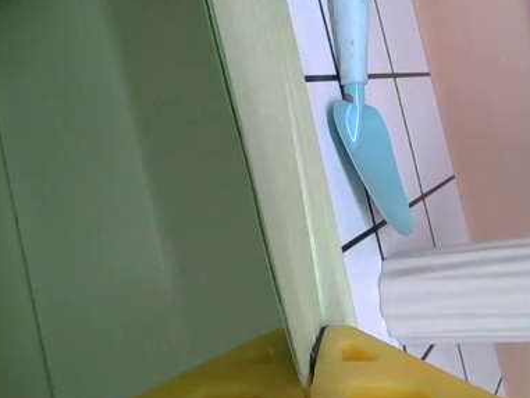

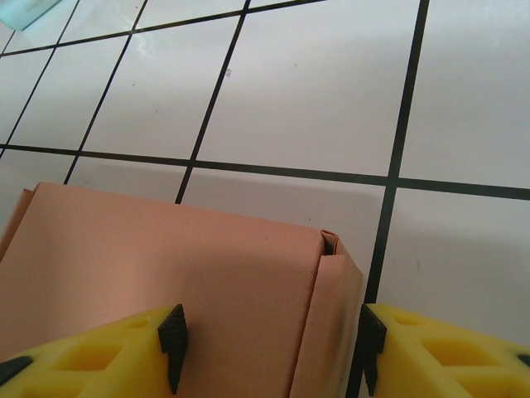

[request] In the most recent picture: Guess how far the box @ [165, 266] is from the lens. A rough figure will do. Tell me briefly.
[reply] Looks like 11 cm.
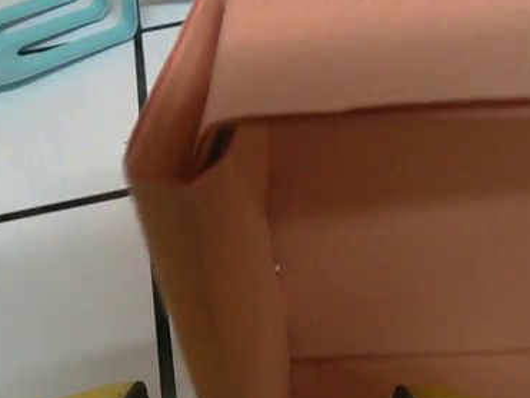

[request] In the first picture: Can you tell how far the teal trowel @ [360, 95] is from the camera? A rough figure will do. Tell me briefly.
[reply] Approximately 34 cm.
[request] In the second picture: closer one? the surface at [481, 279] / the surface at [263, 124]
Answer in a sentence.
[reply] That's the surface at [481, 279].
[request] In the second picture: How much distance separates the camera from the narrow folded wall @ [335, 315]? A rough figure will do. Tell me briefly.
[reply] About 8 cm from the camera.
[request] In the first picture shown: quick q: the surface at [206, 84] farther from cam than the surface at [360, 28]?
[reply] no
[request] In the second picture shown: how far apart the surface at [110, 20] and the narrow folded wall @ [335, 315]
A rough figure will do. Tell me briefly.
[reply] About 29 cm apart.
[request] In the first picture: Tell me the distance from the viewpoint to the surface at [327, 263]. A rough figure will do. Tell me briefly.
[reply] Looks like 8 cm.
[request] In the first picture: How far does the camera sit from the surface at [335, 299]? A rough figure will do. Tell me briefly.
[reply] Around 9 cm.
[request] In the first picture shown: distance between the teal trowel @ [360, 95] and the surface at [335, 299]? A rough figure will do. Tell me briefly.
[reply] Approximately 27 cm.
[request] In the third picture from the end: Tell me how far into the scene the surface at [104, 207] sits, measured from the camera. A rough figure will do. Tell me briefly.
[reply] About 14 cm from the camera.
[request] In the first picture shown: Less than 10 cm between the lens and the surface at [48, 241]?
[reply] no
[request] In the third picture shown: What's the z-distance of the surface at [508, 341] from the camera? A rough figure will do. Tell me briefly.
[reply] Roughly 13 cm from the viewpoint.
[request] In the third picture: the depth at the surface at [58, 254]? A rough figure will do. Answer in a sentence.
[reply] The depth is 17 cm.
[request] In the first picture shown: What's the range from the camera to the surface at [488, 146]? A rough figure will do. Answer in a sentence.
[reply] I'd say 52 cm.
